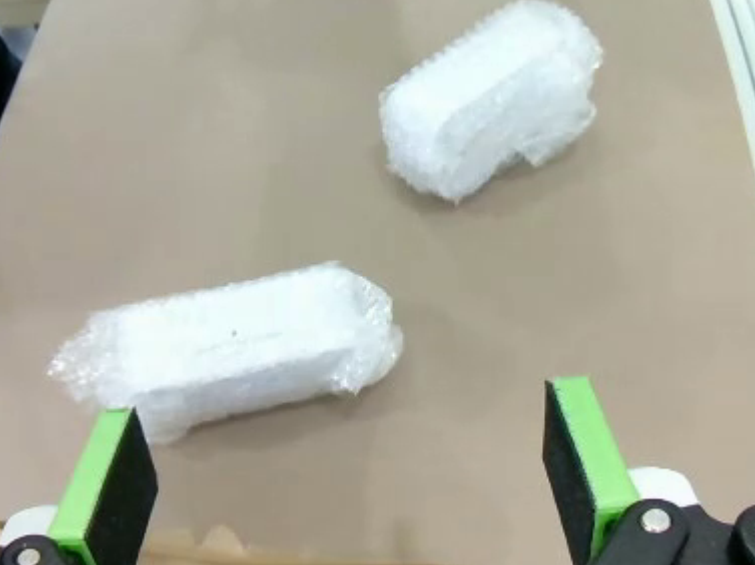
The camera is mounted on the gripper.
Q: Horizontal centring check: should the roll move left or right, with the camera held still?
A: Right
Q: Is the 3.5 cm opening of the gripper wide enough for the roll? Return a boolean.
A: False
